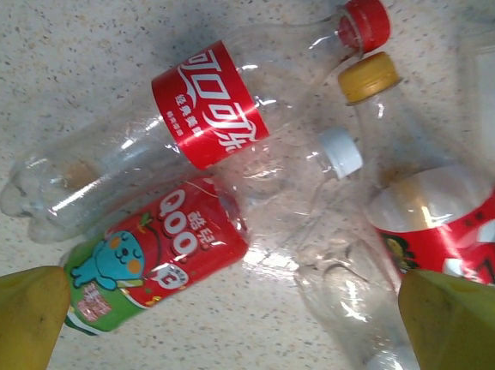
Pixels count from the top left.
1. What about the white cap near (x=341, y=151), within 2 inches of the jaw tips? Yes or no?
No.
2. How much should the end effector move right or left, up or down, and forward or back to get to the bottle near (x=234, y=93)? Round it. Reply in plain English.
0 inches right, 1 inch up and 4 inches forward.
